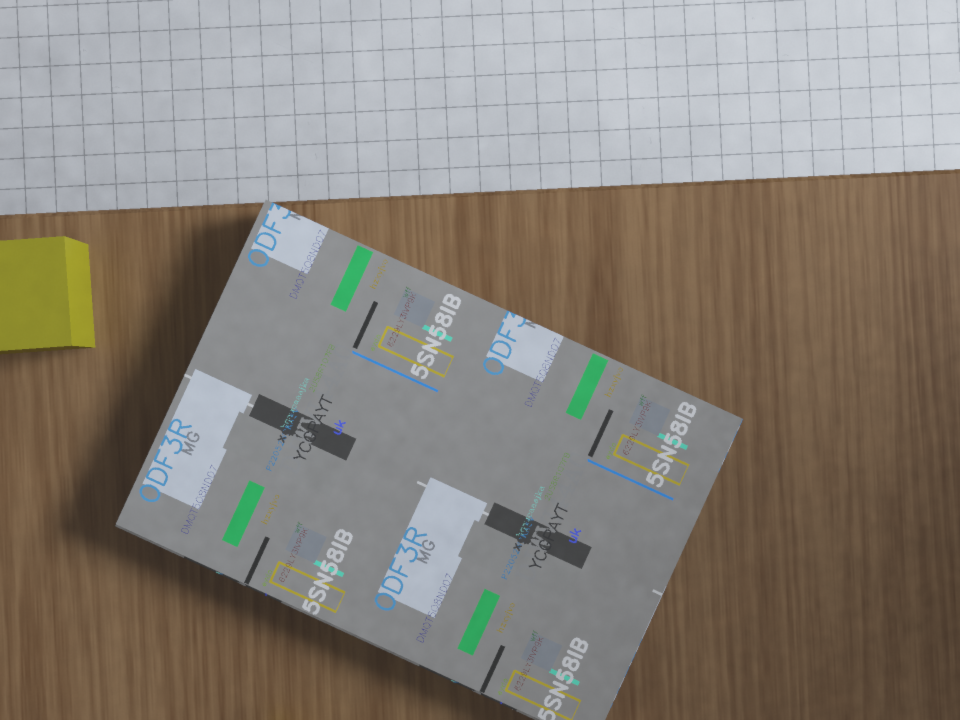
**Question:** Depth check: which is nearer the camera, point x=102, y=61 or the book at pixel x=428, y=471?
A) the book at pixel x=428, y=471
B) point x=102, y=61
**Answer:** A)

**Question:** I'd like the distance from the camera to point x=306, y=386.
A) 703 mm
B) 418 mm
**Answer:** A)

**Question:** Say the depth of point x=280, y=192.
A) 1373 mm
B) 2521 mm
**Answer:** A)

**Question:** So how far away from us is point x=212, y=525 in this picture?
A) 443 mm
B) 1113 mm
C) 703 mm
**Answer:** C)

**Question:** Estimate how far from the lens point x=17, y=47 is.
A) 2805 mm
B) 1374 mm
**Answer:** B)

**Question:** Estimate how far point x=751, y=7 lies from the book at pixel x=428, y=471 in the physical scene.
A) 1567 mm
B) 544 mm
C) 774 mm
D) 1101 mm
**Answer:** C)

